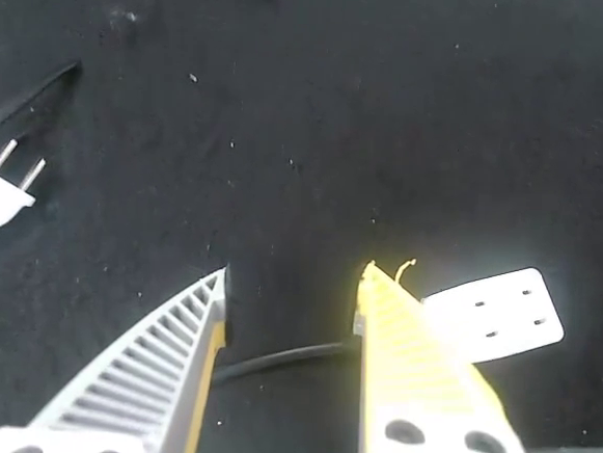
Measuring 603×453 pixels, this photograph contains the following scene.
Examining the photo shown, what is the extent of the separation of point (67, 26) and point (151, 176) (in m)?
0.10

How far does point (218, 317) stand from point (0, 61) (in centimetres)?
18.6

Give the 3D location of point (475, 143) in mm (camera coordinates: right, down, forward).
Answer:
(87, -41, 241)

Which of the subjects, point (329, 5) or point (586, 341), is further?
point (329, 5)

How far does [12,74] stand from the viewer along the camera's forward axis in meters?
0.21

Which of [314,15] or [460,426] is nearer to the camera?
[460,426]

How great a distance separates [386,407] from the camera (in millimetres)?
81

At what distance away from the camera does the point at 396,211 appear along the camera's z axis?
219 millimetres

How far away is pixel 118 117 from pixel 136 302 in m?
0.09

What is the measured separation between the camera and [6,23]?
8.85 inches

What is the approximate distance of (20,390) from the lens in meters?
0.17

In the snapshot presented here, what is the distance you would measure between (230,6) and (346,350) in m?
0.19

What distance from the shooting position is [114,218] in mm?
196

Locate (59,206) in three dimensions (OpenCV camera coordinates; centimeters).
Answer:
(-10.1, -0.8, 19.4)

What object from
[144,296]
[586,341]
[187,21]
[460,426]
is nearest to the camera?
[460,426]

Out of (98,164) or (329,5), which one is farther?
(329,5)

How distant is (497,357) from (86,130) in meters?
0.20

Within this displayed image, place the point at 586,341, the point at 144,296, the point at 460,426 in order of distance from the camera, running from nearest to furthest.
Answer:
the point at 460,426
the point at 144,296
the point at 586,341

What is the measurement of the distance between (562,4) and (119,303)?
0.995 feet

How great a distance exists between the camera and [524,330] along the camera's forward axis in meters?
0.19

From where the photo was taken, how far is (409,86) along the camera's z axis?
0.25 meters

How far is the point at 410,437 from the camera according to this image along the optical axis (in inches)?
3.07

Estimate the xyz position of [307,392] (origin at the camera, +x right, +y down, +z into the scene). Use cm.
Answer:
(0.2, 6.3, 18.3)
